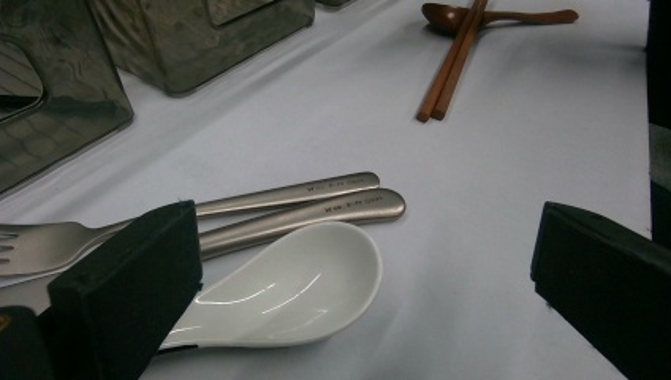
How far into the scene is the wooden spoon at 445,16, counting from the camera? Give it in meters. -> Roughly 0.291 m.
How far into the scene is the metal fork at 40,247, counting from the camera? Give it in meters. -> Roughly 0.137 m.
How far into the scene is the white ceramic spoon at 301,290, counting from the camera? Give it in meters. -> Roughly 0.128 m.
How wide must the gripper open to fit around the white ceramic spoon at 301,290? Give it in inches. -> Something like 1.4 in.
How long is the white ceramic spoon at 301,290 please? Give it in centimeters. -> I'd say 6.6 cm.
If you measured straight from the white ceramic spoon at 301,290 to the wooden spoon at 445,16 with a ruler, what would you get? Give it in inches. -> Roughly 10.6 in.
